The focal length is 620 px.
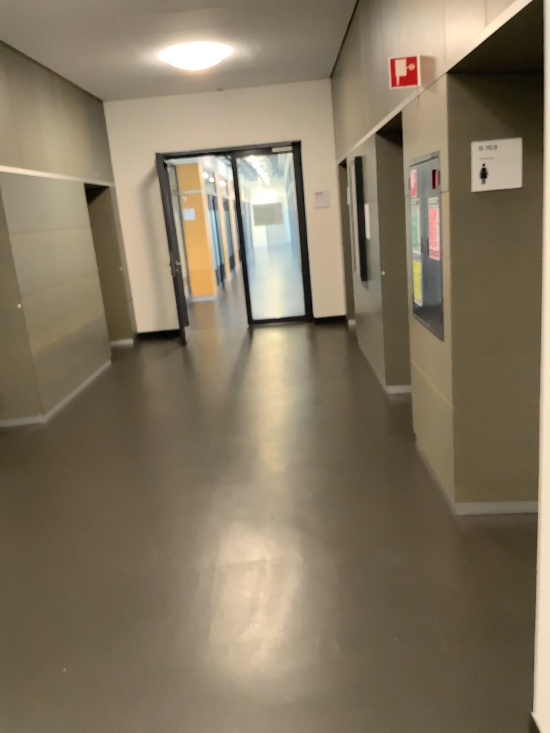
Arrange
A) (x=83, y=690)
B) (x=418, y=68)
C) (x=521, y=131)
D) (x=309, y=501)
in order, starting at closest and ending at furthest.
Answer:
(x=83, y=690) → (x=521, y=131) → (x=418, y=68) → (x=309, y=501)

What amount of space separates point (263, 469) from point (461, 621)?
1.75 meters

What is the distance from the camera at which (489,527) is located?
9.84 feet

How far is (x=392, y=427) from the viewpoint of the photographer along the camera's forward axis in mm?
4453

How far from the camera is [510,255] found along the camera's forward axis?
9.19 ft

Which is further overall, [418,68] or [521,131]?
[418,68]

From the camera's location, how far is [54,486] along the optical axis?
3906 mm

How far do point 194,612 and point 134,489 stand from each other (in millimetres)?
1347

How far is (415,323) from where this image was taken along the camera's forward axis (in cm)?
366

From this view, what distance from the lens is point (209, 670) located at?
221cm

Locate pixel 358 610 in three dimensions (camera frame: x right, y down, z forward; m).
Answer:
(0.34, 1.00, 2.46)

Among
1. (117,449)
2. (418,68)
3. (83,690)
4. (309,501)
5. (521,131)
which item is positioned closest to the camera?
(83,690)

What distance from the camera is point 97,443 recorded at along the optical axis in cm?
459

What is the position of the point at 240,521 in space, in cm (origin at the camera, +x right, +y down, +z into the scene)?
(-17, 86, 326)

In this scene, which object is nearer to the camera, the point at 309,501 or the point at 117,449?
the point at 309,501

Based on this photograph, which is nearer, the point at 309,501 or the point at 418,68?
the point at 418,68

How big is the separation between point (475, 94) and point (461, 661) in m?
2.26

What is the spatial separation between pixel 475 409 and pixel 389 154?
2.45 meters

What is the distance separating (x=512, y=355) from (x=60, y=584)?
92.6 inches

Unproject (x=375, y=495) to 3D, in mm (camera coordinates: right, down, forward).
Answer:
(561, 756, 3414)

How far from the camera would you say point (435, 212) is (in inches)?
125

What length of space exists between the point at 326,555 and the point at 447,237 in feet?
5.14

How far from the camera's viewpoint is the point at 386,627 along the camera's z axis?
2350mm
